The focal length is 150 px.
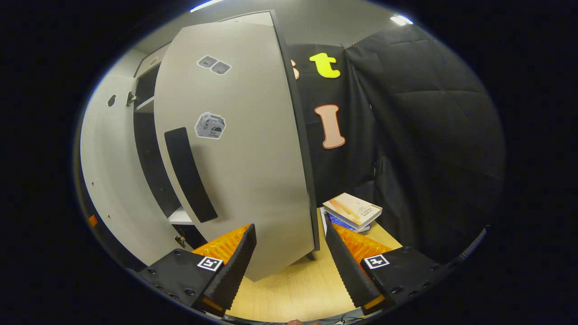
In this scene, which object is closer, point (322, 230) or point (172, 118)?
point (172, 118)

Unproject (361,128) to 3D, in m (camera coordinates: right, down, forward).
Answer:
(0.491, -0.290, 0.866)

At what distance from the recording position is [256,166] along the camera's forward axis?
0.805 ft

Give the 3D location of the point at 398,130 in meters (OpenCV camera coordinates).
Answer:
(0.621, -0.228, 0.628)

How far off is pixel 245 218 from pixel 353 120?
36.53 inches

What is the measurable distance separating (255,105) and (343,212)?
0.616 meters

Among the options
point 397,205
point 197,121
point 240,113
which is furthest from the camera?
point 397,205

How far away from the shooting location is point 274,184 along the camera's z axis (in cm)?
27.0

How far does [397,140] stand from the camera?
2.158 feet

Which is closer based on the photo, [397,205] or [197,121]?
[197,121]

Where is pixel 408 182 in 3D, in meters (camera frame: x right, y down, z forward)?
(0.713, 0.110, 0.636)

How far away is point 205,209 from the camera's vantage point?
0.193 meters

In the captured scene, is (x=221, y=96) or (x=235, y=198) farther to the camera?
(x=235, y=198)

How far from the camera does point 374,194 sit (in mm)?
933

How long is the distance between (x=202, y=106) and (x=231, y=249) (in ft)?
0.714

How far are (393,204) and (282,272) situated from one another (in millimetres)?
847

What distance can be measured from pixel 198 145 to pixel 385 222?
3.894 feet

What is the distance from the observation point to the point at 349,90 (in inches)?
32.21

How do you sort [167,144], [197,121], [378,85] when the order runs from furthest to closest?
[378,85], [197,121], [167,144]

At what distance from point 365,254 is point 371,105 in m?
1.006

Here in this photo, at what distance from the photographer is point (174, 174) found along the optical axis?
6.33 inches

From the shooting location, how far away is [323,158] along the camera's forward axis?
0.868 m

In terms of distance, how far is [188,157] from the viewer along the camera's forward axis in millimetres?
173
